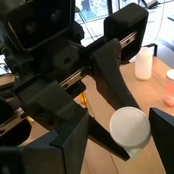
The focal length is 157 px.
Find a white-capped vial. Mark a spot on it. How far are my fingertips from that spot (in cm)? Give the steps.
Where the fingertips would meet: at (122, 113), depth ~ 10.9 cm
White-capped vial: at (130, 128), depth ~ 9.9 cm
Forward = object depth - fingertip depth = 9.9 - 10.9 = -1.0 cm
Right of the fingertips ~ 0.5 cm
Down from the fingertips ~ 0.8 cm
Total distance = sqrt(forward**2 + right**2 + down**2) = sqrt((-1.0)**2 + 0.5**2 + 0.8**2) = 1.4 cm
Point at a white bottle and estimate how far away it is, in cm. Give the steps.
Pixel: (144, 62)
Edge pixels: (143, 47), (143, 80)
Size in pixels = 80 - 47 = 33 px
True size ~ 6.7 cm
Distance from the camera = focal length * true size / size in pixels = 157 * 6.7 / 33 = 31.9 cm
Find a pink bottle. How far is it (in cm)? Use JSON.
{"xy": [173, 87], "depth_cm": 23.9}
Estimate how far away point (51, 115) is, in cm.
12.5
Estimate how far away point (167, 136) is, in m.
0.081
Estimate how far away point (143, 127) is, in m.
0.100
